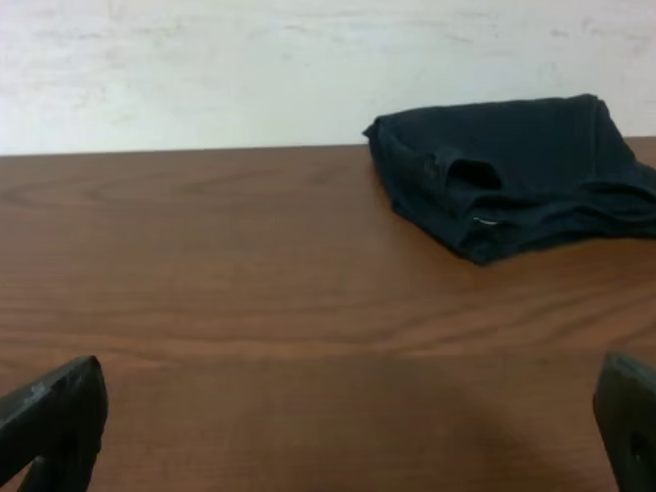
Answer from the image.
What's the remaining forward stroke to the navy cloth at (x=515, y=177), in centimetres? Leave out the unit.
36.8

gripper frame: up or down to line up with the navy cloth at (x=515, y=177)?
down

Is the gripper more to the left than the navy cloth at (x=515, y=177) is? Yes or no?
yes

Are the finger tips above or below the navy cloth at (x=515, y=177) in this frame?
below

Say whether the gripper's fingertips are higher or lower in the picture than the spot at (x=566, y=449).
higher

